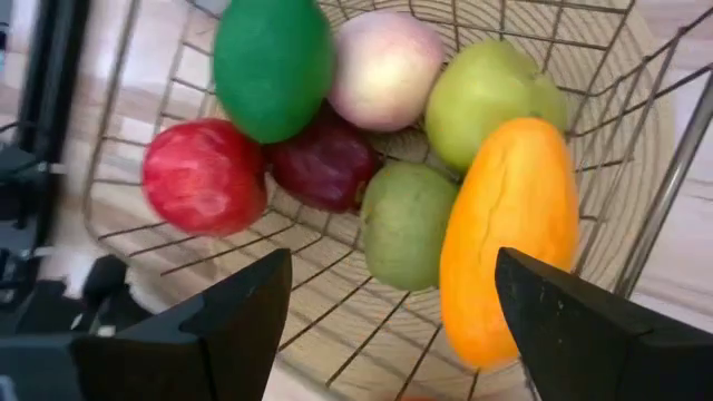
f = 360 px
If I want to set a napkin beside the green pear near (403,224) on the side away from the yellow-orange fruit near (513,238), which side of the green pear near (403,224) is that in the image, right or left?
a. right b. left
b
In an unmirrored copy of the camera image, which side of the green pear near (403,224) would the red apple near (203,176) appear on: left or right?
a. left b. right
a
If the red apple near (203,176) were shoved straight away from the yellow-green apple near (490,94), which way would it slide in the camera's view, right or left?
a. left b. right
a
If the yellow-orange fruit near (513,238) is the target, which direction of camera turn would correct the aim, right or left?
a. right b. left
a
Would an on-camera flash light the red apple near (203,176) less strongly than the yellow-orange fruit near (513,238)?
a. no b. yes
b
